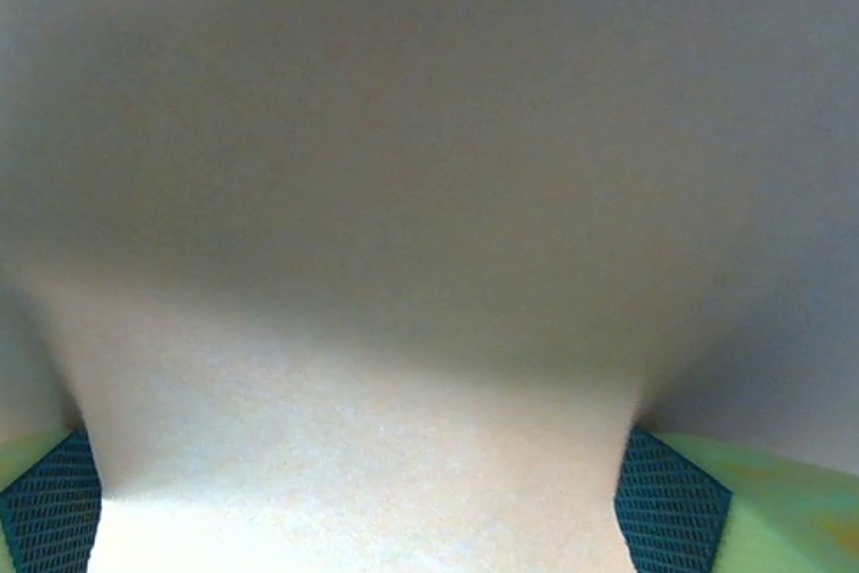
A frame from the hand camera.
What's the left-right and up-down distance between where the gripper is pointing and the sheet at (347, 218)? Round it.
I'd say 0 centimetres to the left and 4 centimetres up.
